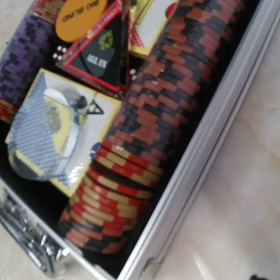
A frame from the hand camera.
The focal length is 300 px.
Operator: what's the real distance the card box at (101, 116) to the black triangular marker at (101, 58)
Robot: roughly 4.0 centimetres
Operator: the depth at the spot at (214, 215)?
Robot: 15.3 centimetres or so.
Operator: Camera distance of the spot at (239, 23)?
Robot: Depth: 14.4 centimetres.
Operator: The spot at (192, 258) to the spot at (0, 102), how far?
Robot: My estimate is 17.9 centimetres.
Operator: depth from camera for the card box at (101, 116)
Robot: 17.7 centimetres, roughly.
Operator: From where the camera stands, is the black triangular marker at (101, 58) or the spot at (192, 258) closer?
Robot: The spot at (192, 258) is the nearer one.
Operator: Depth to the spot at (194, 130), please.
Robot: About 14.7 centimetres.
